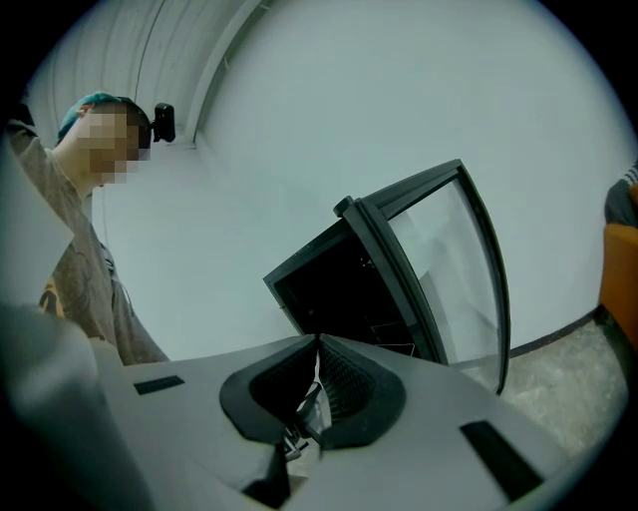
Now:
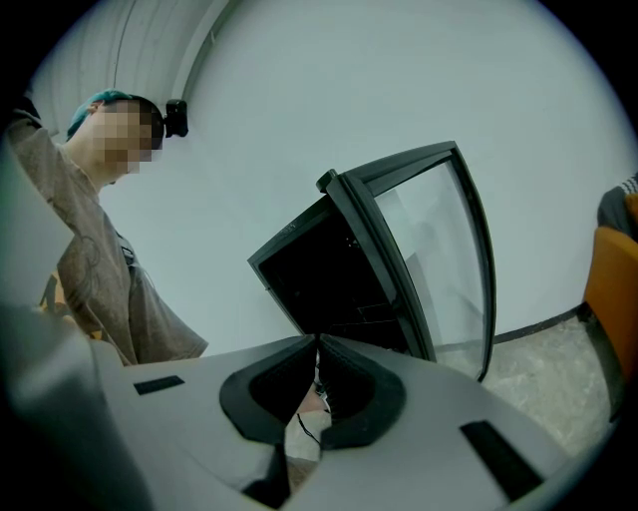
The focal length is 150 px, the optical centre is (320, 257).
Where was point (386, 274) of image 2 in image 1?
[401, 293]
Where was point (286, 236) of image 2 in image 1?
[303, 256]
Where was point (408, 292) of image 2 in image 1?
[422, 310]
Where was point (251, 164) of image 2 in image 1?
[265, 185]
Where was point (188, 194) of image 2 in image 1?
[205, 212]
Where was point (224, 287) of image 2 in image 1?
[237, 304]
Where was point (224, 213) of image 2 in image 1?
[239, 231]
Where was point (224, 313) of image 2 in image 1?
[236, 330]
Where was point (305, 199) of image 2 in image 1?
[318, 219]
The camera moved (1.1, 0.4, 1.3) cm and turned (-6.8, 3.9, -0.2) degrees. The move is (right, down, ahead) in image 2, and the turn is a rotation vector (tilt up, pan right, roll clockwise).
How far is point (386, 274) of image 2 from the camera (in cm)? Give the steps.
Same point in image 1: (401, 293)
Lens distortion: too large to triangulate
Depth ≈ 19.1 cm
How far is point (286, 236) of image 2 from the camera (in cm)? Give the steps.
Same point in image 1: (303, 256)
Lens distortion: small
With the camera's turn undone = (303, 256) rotated by (6.8, -3.9, 0.2) degrees = (292, 238)
Shift in x = 292 − 286 = 6 px, too small to triangulate
Depth ≈ 31.5 cm
